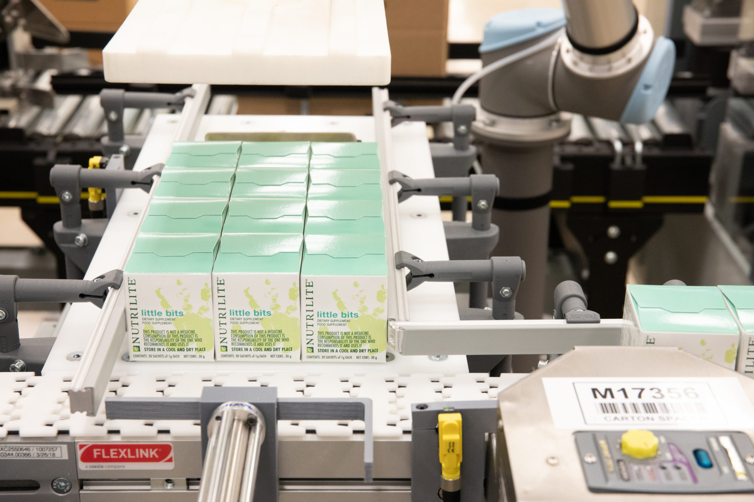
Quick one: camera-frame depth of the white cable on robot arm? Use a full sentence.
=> Along the camera's viewing axis, the white cable on robot arm is 1.83 m out.
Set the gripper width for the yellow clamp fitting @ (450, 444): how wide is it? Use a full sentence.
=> The breadth of the yellow clamp fitting @ (450, 444) is about 0.02 m.
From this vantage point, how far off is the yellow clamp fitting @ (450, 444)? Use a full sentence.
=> The image puts the yellow clamp fitting @ (450, 444) at a depth of 1.09 m.
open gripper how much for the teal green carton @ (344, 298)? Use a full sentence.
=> The physical width of the teal green carton @ (344, 298) comes out to 0.08 m.
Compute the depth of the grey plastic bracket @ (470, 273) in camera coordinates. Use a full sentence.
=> From the viewpoint of this photo, the grey plastic bracket @ (470, 273) is 1.27 m away.
